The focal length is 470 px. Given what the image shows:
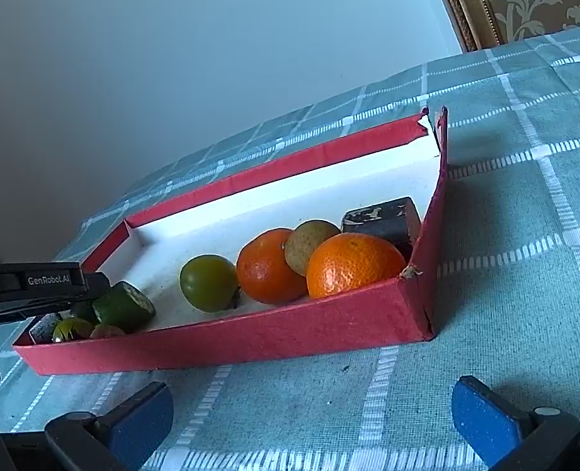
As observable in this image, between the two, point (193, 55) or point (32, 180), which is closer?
point (193, 55)

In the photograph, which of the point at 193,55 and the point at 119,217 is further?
the point at 193,55

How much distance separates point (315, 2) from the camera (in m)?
0.82

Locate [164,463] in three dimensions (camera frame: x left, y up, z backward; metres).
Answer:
(0.057, -0.101, -0.188)

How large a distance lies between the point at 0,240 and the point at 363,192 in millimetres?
1103

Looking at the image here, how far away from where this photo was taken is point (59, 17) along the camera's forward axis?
851 mm

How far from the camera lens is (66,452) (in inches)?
2.79

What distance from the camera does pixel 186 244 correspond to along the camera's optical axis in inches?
15.92

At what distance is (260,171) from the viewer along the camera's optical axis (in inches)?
15.29

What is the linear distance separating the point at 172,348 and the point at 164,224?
0.23m

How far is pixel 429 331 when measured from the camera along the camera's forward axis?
0.604ft

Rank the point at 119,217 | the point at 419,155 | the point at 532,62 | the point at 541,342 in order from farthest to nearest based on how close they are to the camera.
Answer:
the point at 119,217 → the point at 532,62 → the point at 419,155 → the point at 541,342

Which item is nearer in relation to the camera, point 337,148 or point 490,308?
point 490,308

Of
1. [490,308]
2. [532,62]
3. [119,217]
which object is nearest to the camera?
[490,308]

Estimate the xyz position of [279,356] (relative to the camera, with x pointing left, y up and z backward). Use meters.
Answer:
(0.005, -0.056, -0.215)

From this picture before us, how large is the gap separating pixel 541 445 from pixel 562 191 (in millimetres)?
200

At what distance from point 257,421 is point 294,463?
0.04 metres

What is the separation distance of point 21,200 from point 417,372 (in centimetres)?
113.1

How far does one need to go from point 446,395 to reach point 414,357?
0.03 m

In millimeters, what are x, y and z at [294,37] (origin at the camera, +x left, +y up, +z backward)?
(-5, 384, -857)

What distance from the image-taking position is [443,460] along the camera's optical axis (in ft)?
0.44

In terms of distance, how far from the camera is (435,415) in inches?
6.01

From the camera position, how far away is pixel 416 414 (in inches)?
6.16
